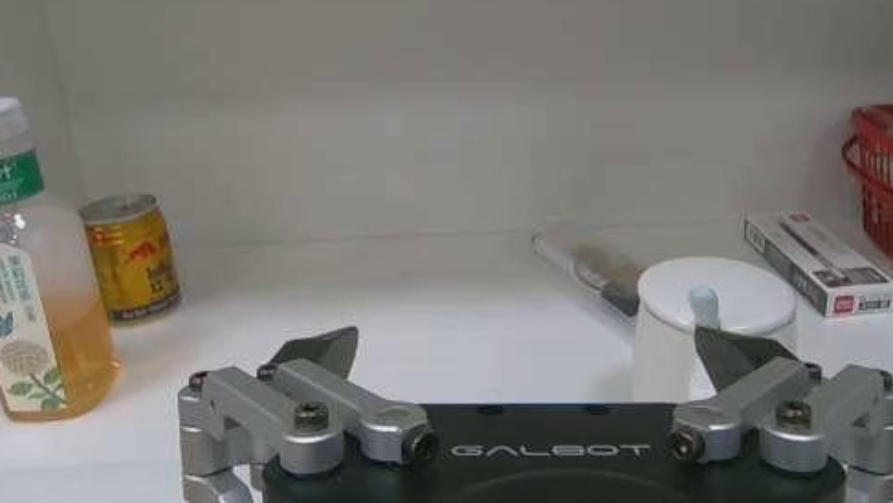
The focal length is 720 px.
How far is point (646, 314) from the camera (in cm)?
39.3
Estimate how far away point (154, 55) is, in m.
0.652
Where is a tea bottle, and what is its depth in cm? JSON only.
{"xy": [11, 278], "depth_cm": 42.7}
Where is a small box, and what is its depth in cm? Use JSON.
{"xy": [818, 261], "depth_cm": 58.1}
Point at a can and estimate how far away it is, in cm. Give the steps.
Pixel: (131, 257)
Edges: (118, 196), (147, 317)
Apparent span = √((147 − 118)² + (317 − 196)²) = 124 px
Real span ≈ 10.0 cm
Depth = focal length × real span / apparent span = 720 × 10.0 / 124 = 58.1 cm
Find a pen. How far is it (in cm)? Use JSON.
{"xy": [580, 265], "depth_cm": 60.6}
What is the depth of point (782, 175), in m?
0.702
